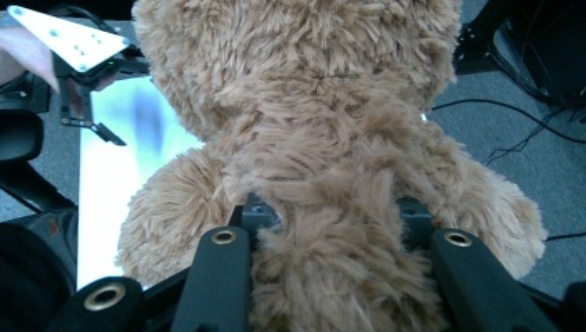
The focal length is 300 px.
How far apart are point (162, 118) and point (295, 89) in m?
0.47

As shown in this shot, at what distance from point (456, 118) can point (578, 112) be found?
600mm

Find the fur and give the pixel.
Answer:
[304, 139]

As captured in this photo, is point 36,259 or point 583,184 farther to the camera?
point 583,184

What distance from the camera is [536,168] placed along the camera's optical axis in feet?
4.31

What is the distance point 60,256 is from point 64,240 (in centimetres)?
3.2

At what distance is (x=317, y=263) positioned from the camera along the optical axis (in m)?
0.07

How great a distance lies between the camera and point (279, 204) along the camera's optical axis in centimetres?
8.0

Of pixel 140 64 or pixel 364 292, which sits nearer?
pixel 364 292

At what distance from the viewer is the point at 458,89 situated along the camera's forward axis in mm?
1427

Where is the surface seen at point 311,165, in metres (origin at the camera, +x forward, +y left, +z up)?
(0.083, -0.005, 0.000)

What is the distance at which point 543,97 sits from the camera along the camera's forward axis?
4.634 feet

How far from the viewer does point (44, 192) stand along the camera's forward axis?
0.61 m

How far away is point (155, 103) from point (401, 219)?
0.53 m

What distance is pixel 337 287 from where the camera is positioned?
0.221 feet

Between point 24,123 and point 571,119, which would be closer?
point 24,123

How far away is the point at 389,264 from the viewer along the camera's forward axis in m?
0.07

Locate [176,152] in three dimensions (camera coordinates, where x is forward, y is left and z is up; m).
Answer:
(0.487, 0.188, 0.023)
